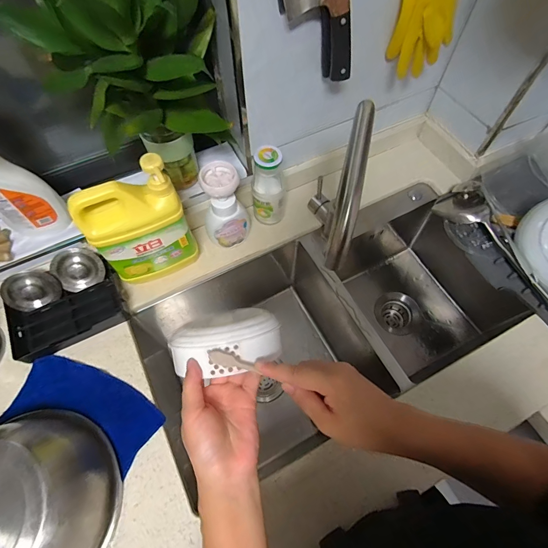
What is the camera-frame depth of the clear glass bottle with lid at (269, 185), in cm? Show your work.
Edges: (269, 145), (268, 224)
Real size parallel to the image plane ≈ 14.8 cm
Apparent size = √((269 − 268)² + (224 − 145)²) = 79 px
Focal length ≈ 340 px
Depth = focal length × real size / apparent size = 340 × 14.8 / 79 = 63.7 cm
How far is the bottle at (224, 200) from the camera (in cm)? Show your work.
Edges: (210, 162), (233, 246)
Real size parallel to the image plane ≈ 16.1 cm
Apparent size = √((233 − 210)² + (246 − 162)²) = 87 px
Depth = focal length × real size / apparent size = 340 × 16.1 / 87 = 62.9 cm
